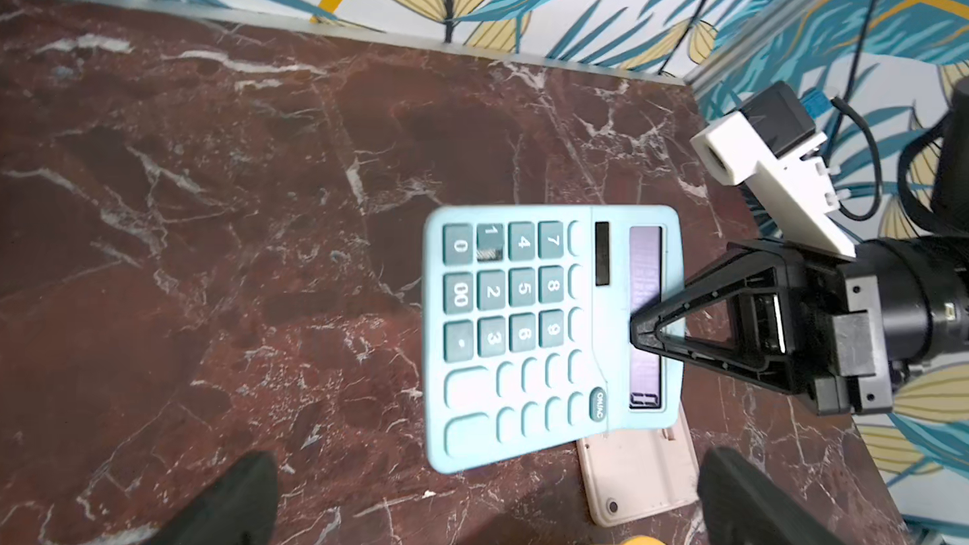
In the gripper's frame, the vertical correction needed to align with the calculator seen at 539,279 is 0.041 m down.
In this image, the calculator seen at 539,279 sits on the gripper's right.
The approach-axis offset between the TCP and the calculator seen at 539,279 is 0.126 m.
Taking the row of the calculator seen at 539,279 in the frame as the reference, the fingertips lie below it.
